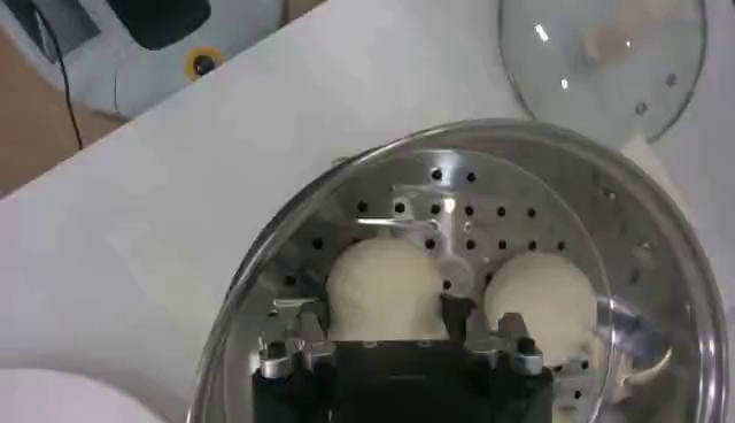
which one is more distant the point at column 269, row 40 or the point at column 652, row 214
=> point at column 269, row 40
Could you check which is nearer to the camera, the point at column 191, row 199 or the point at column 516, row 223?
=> point at column 516, row 223
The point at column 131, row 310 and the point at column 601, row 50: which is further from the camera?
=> point at column 601, row 50
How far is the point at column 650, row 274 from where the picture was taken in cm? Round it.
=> 24
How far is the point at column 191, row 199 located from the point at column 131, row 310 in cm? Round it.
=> 12
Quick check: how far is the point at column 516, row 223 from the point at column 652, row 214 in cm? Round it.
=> 8
